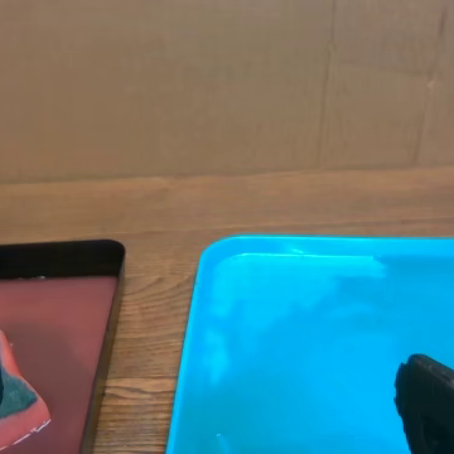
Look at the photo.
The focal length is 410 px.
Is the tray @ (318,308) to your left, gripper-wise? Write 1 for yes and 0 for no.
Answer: 0
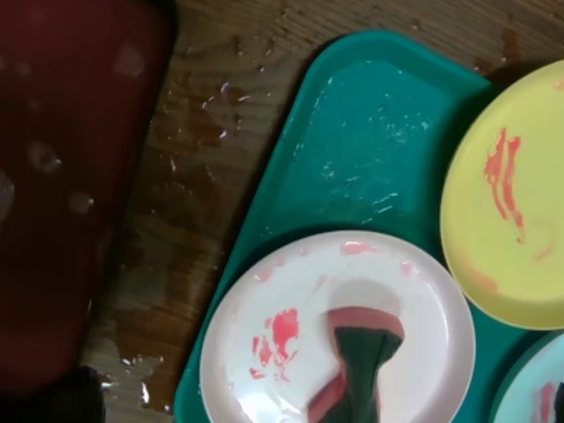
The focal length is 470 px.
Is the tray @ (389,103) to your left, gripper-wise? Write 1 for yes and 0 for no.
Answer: 0
